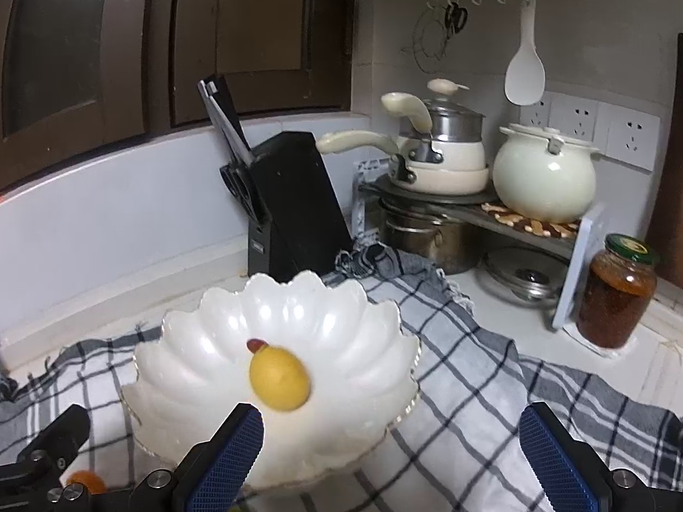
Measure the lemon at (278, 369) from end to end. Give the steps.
Physical span: about 6.5 cm
Edge pixels: (277, 346), (282, 412)
Apparent span = sqrt((282 - 277)^2 + (412 - 346)^2) = 66 px
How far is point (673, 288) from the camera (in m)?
0.434
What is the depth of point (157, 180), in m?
0.406
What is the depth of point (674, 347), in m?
0.429
